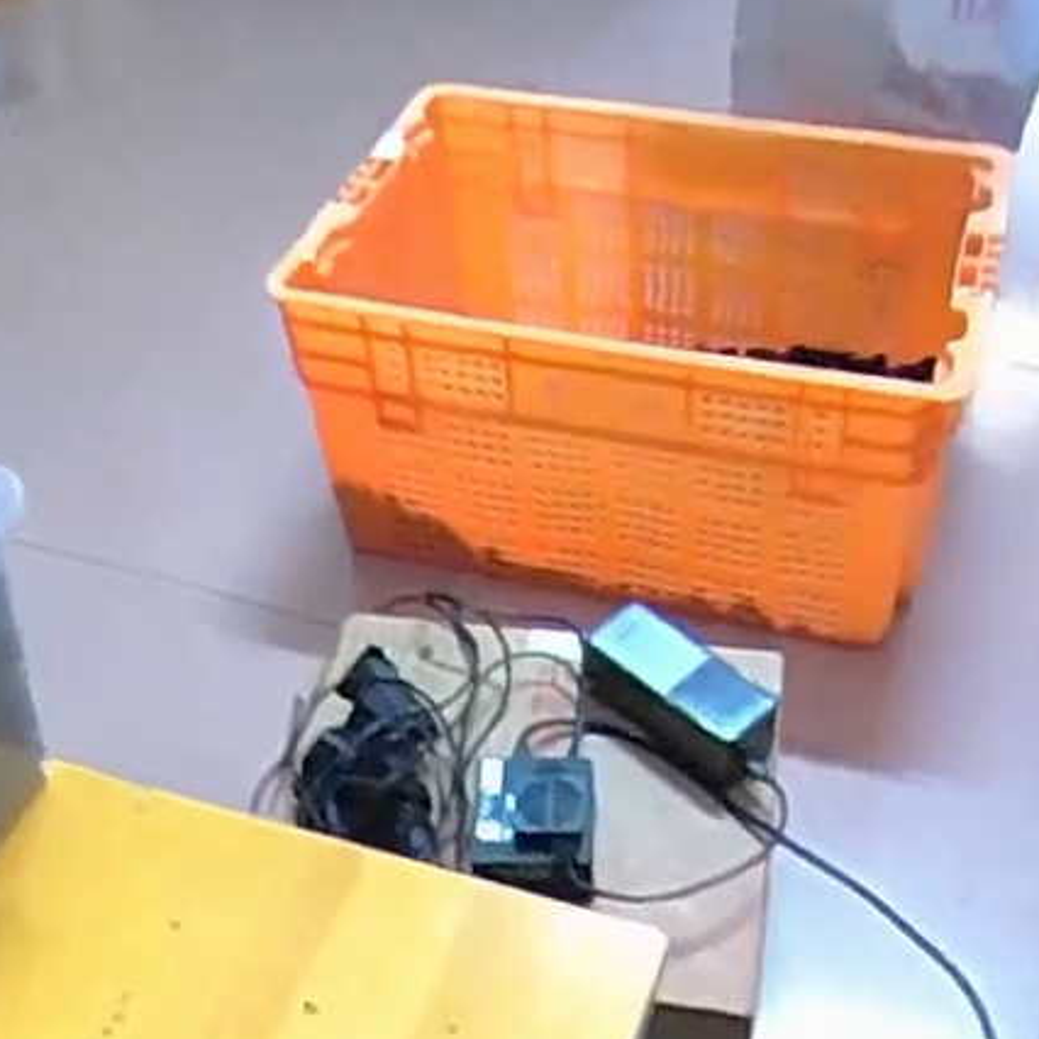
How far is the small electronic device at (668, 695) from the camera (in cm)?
92.8
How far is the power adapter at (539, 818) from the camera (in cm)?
85.4
